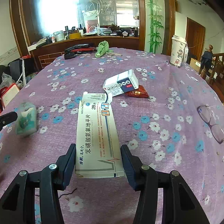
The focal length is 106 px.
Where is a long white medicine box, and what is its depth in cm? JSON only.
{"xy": [98, 136], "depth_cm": 12.5}
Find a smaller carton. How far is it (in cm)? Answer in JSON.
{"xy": [121, 83], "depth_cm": 21.8}
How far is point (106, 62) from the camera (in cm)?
42.7
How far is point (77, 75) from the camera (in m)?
0.352
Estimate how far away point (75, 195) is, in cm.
12.5
